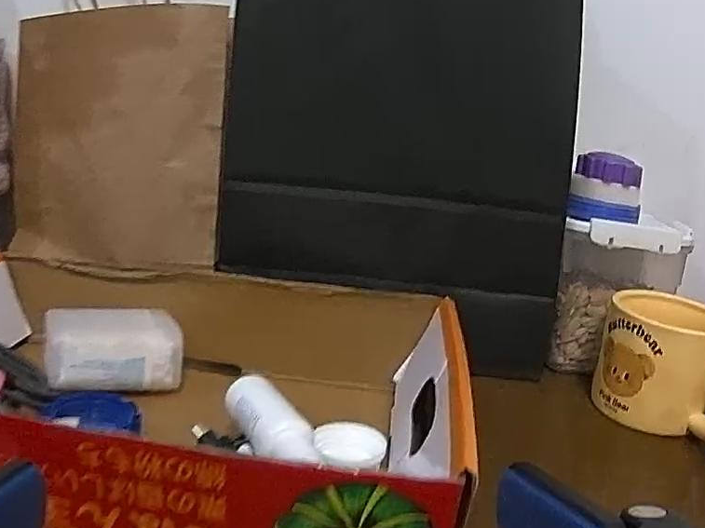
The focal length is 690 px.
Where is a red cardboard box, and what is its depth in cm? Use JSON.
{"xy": [122, 497], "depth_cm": 26.6}
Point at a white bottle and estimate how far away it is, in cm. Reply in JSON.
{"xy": [268, 419], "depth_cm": 34.1}
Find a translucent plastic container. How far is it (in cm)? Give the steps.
Pixel: (113, 347)
Opposite edges: (43, 351), (183, 351)
Size in the image = 183 - 43 = 140 px
Physical size ≈ 9.1 cm
Depth = focal length · physical size / size in the image = 690 · 9.1 / 140 = 44.9 cm
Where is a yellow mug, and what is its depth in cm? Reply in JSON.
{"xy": [669, 376], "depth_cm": 41.0}
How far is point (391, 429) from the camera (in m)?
0.407
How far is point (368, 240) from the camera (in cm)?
51.2
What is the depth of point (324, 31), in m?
0.477
